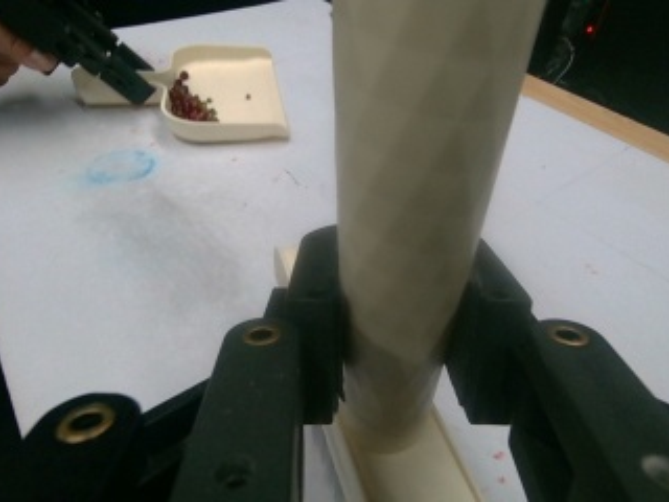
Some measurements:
[request] Tell me how far into the scene the surface at [63, 57] sits, measured from the camera.
[reply] 355 millimeters
[request] depth of the brush at [427, 157]
[reply] 60 millimeters
[request] For this image, determine the depth of the surface at [101, 371].
[reply] 230 millimeters
[request] Which is closer to the camera if you compare the surface at [419, 53] and the surface at [182, 277]?
[reply] the surface at [419, 53]
